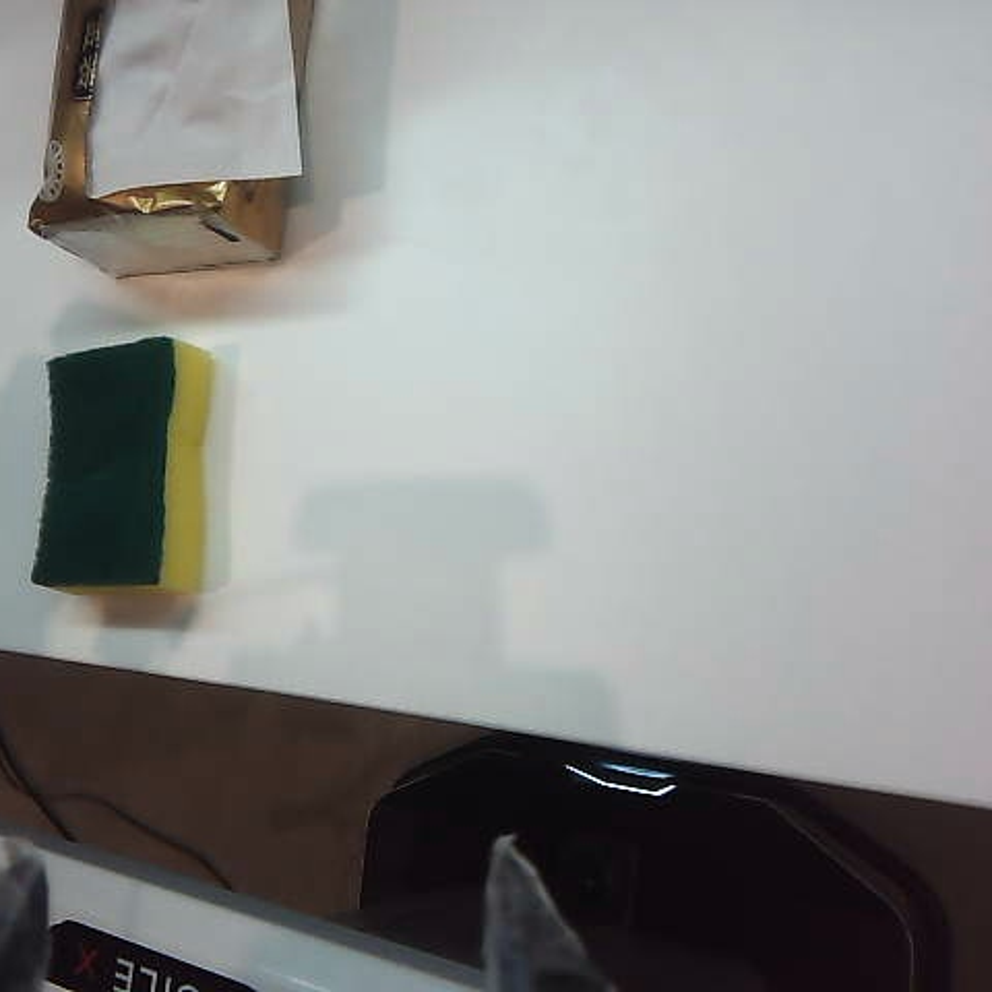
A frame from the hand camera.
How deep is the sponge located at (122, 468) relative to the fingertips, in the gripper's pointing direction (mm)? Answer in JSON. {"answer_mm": 270}
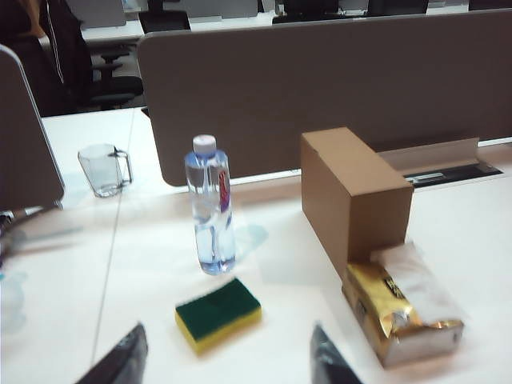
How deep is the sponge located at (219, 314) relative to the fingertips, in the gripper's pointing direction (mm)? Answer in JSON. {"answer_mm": 293}
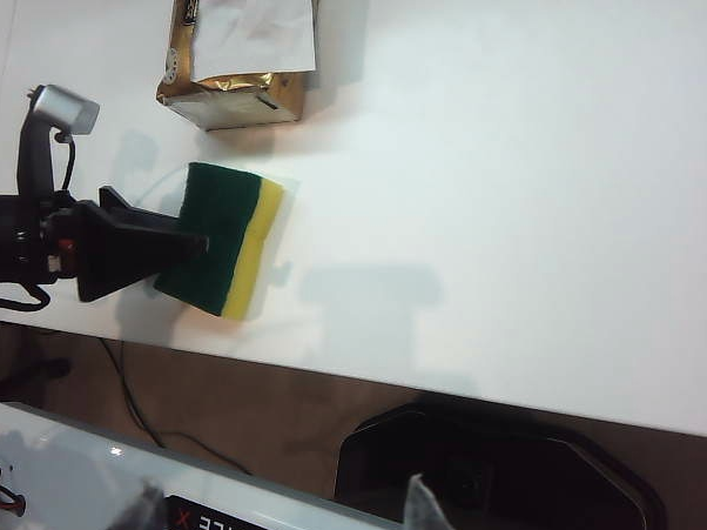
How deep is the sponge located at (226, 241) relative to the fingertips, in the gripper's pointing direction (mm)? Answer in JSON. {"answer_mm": 269}
